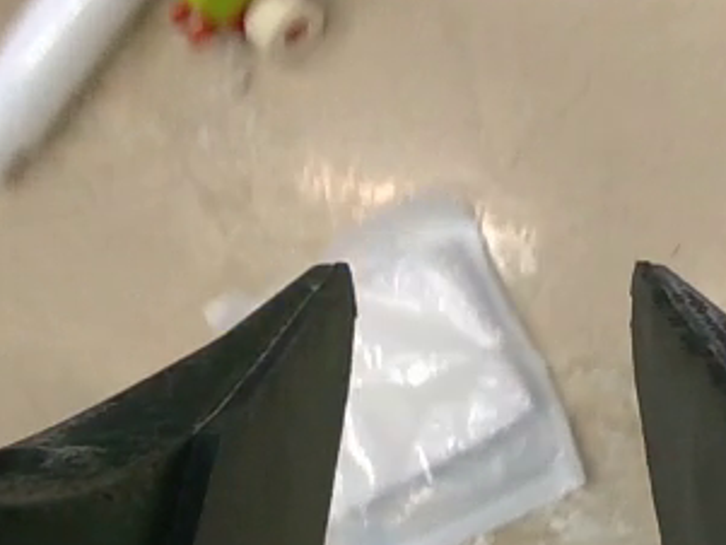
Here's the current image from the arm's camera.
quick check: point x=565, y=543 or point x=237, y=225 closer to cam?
Point x=565, y=543.
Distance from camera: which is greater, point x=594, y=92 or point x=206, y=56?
Point x=206, y=56.
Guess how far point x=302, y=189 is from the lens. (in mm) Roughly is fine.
342 millimetres.
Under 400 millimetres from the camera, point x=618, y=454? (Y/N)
Y.
